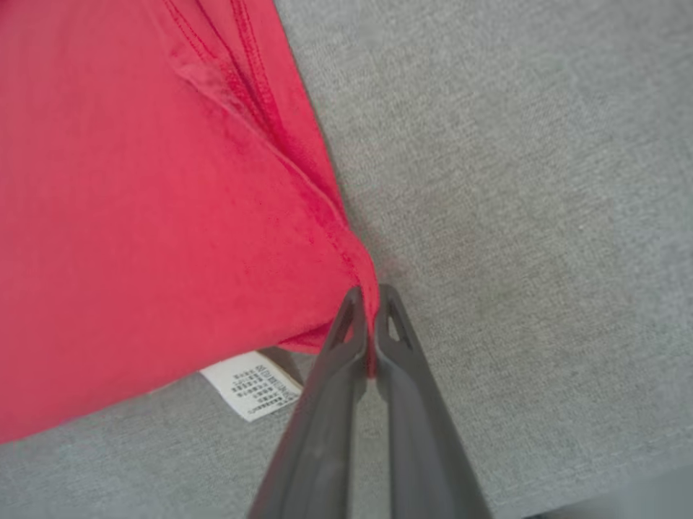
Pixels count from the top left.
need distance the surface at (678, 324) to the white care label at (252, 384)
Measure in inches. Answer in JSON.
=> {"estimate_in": 5.6}
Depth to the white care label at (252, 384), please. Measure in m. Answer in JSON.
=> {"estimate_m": 0.129}
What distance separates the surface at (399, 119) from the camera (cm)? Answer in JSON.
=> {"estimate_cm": 12.7}
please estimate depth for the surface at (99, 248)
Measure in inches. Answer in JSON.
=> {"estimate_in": 6.2}
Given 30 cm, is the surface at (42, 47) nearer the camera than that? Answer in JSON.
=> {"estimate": true}
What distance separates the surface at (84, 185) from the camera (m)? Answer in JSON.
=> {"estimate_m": 0.162}
